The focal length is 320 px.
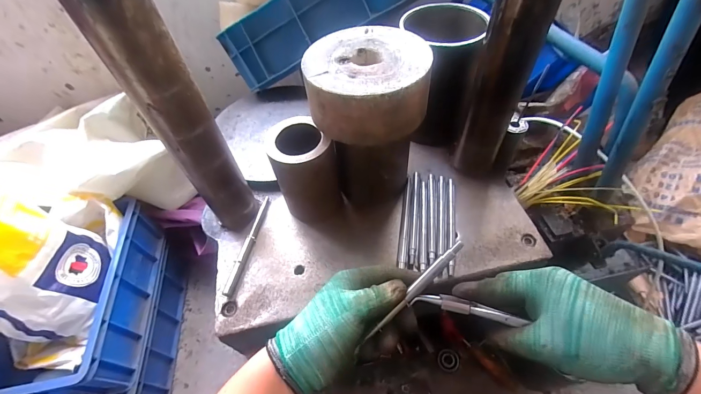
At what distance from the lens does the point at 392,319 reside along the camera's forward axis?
0.316 m

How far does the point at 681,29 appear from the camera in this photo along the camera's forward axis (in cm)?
34.5

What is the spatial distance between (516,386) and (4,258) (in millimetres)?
1007

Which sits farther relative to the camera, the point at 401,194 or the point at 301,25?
the point at 301,25

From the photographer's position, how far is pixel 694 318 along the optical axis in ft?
2.360

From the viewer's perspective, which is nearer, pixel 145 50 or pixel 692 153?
pixel 145 50

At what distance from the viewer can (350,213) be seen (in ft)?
1.654

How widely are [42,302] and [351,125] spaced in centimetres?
67.5

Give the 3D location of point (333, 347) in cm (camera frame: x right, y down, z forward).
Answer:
(-1.5, 13.1, 27.8)

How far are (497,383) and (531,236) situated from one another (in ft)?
1.474

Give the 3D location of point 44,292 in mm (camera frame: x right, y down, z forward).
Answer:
(-560, 175, 582)

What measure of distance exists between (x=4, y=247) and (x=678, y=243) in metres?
1.342

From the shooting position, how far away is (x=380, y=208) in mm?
502

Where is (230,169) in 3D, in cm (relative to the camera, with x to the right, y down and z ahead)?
(-16.0, -3.6, 42.4)

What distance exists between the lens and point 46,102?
0.852 m

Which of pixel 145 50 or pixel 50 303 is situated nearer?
pixel 145 50

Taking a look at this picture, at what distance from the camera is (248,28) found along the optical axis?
0.586 m

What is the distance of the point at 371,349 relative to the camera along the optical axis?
30.6cm

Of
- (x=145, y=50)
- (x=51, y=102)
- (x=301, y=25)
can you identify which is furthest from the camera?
(x=51, y=102)

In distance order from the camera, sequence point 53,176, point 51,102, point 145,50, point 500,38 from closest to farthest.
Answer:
1. point 145,50
2. point 500,38
3. point 53,176
4. point 51,102

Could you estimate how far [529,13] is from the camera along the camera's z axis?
332 millimetres

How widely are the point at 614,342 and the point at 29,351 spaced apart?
995 mm

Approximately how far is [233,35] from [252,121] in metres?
0.158
